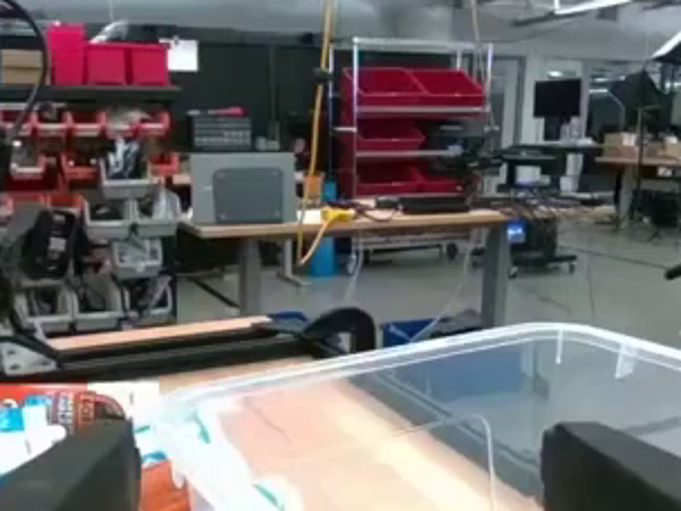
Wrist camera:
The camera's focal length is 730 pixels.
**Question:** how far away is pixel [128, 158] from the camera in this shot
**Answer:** 90.1 inches

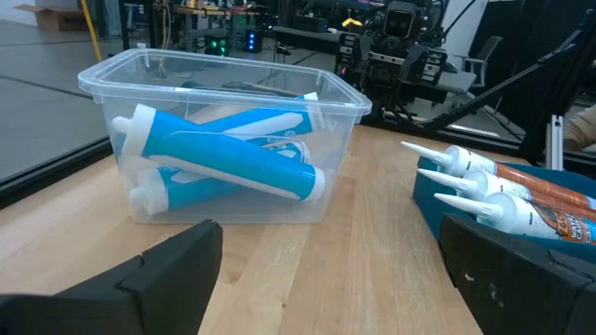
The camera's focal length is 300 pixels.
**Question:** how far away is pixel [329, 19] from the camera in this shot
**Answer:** 48.7 inches

